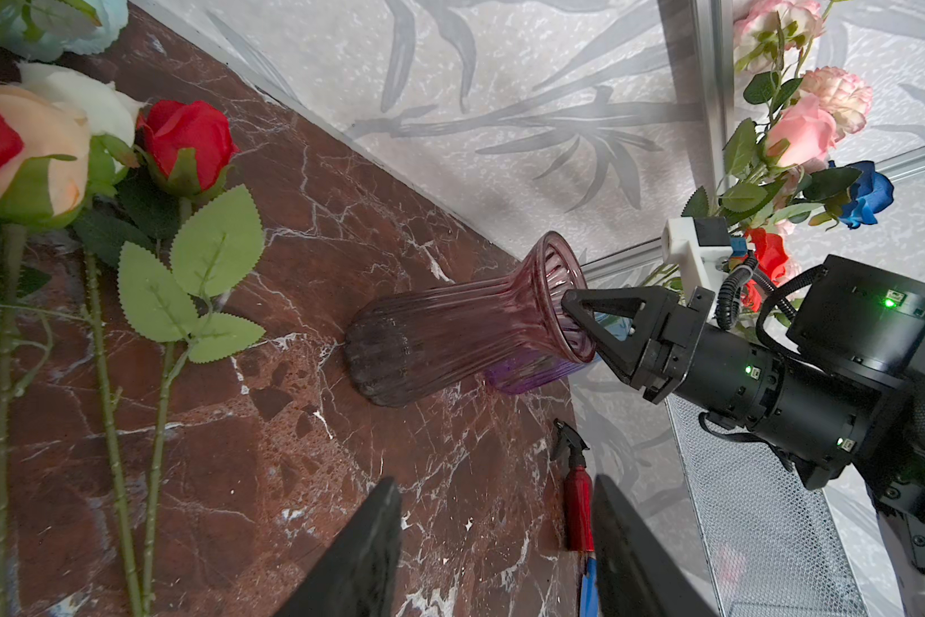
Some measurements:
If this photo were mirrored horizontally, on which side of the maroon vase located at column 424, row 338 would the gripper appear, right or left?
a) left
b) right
a)
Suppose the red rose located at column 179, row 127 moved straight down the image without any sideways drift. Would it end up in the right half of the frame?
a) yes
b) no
b)
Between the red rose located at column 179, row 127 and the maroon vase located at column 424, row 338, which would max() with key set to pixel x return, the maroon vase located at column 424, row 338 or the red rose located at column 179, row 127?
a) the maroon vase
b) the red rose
a)
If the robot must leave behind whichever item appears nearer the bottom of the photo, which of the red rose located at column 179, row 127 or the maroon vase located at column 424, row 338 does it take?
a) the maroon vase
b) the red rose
b)
